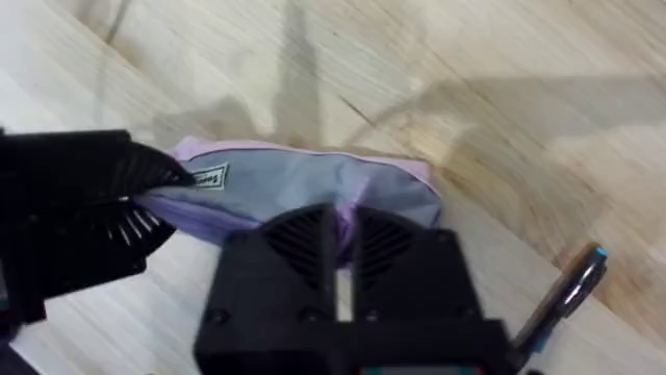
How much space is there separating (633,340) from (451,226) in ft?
0.491

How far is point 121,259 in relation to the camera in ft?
0.716

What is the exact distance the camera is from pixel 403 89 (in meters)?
0.280

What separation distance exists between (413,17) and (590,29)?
11.4cm

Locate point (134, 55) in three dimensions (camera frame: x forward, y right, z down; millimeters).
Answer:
(329, -175, -109)

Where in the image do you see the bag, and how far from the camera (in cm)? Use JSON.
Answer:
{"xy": [302, 182], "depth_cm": 23.9}

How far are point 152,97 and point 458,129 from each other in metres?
0.257

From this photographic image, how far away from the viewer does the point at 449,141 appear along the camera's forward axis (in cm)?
27.9

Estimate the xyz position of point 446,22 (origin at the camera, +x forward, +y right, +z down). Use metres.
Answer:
(0.265, 0.076, -0.111)

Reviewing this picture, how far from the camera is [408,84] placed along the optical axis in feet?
0.914

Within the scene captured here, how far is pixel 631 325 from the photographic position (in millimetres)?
271

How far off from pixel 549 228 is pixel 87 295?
0.433 m

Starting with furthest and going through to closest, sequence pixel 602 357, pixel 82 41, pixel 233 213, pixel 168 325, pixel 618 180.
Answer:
pixel 168 325, pixel 82 41, pixel 602 357, pixel 618 180, pixel 233 213

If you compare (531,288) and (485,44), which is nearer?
(485,44)

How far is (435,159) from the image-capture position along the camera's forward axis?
28.3 centimetres

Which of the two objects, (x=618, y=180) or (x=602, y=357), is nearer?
(x=618, y=180)

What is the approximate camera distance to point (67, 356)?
1.356 feet

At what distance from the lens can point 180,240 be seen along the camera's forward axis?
1.152 ft
